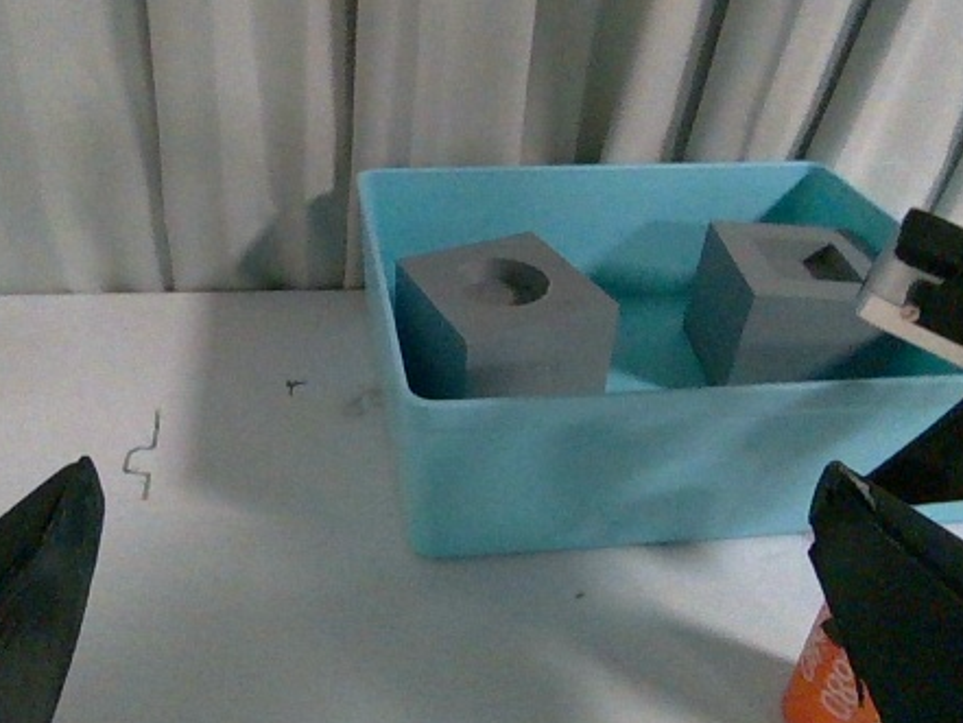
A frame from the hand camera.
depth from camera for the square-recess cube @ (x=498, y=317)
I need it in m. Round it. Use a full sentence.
The z-distance from the camera to the square-recess cube @ (x=498, y=317) is 0.44m.

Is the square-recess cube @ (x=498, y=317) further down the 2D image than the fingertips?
No.

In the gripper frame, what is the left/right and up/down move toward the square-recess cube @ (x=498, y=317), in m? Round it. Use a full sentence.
To center the square-recess cube @ (x=498, y=317) on the tool axis, the gripper moves 0.06m right and 0.16m down.

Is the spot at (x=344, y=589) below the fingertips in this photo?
Yes.

